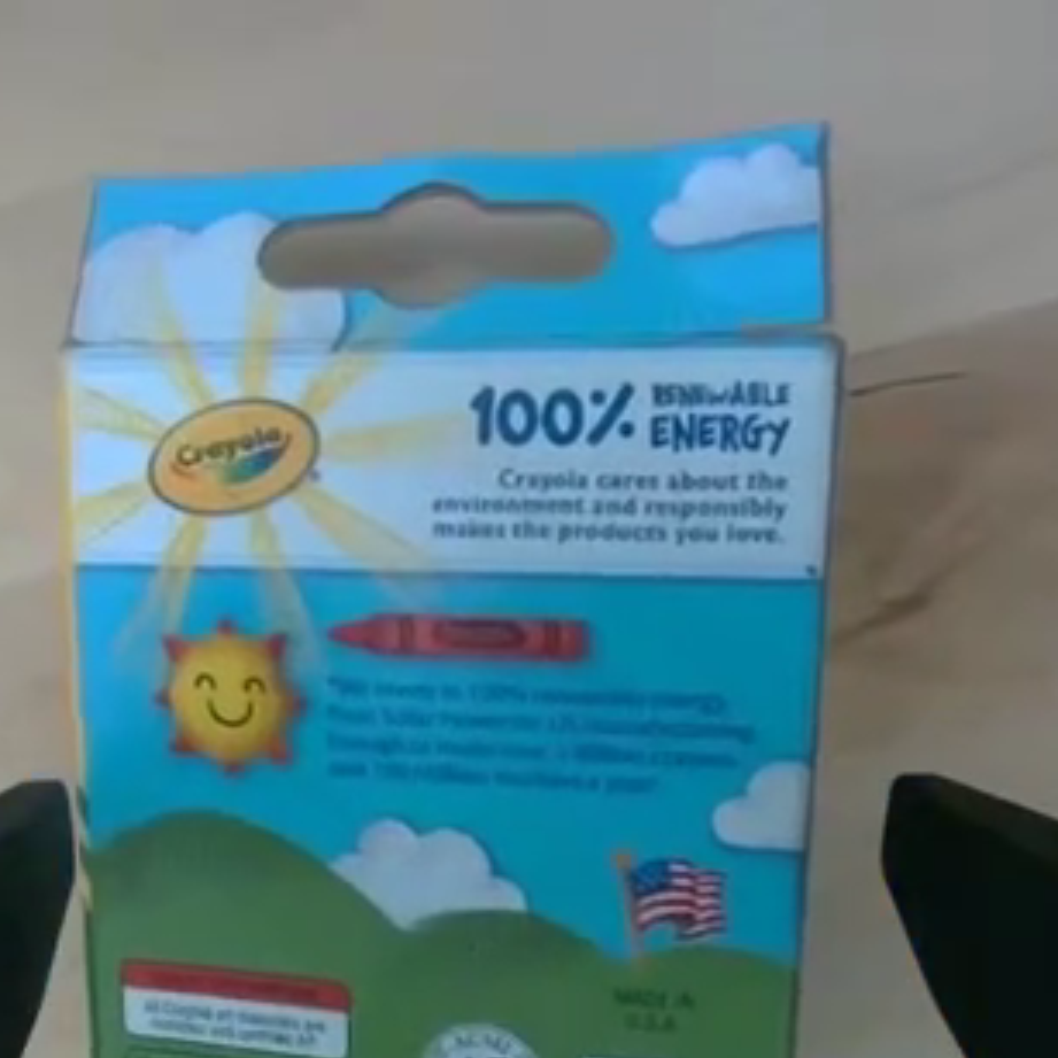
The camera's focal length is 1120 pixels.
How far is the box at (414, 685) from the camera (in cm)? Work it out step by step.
Physical span ≈ 6.4 cm
Opposite edges: (77, 685), (818, 685)
Span in pixels = 818 − 77 = 741 px
Depth = focal length × physical span / span in pixels = 1120 × 6.4 / 741 = 9.7 cm
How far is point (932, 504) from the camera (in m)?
0.13
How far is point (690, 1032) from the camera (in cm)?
9.5
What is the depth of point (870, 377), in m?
0.12
